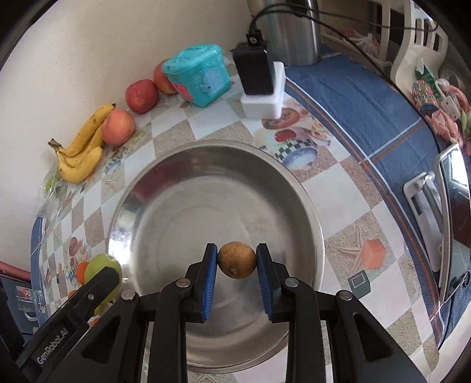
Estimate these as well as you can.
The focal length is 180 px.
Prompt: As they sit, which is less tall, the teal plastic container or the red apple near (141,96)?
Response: red apple

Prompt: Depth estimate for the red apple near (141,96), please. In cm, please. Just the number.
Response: 27.3

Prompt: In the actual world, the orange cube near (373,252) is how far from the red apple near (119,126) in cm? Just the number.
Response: 40.7

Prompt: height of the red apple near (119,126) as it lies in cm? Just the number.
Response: 5.7

